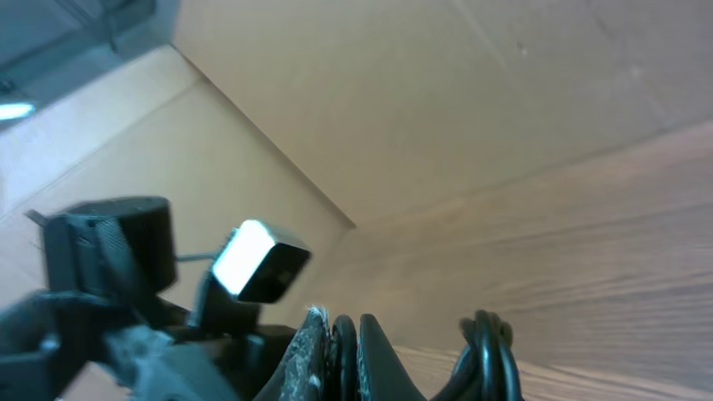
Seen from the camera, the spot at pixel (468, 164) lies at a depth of 0.758 metres.
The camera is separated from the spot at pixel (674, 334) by 0.345 metres.
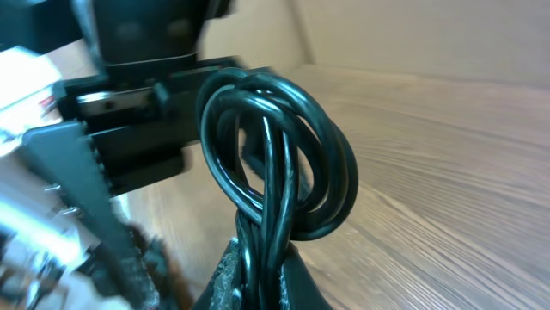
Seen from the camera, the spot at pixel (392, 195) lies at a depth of 0.456 metres.
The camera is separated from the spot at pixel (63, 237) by 0.356 metres.
